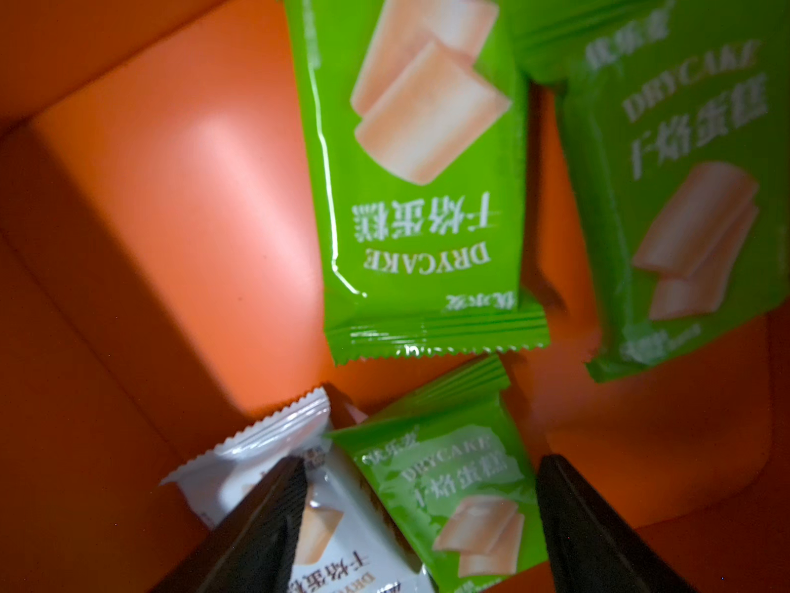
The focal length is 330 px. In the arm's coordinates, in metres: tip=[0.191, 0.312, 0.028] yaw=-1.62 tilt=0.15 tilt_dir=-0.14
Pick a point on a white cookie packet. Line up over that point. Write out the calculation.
White cookie packet: pixel (350, 550)
Spot straight below the gripper: (408, 482)
Error right in the image ≈ -0.018 m
Error up in the image ≈ -0.026 m
Image right, in the arm's axes = (cos(yaw), sin(yaw)) = (cos(-1.62), sin(-1.62)) = (-0.049, -0.999)
Image up, in the arm's axes = (-sin(yaw), cos(yaw)) = (0.999, -0.049)
Move = error right * image right + error up * image up = -0.018 * (-0.049, -0.999) + (-0.026) * (0.999, -0.049) = (-0.025, 0.019) m
Target = tip + move = (0.191, 0.312) + (-0.025, 0.019) = (0.166, 0.331) m
Distance to move = sqrt((-0.025)^2 + 0.019^2) = 0.031 m
Lined up before moving (within 0.02 m)? 0.031 >= 0.02, so no
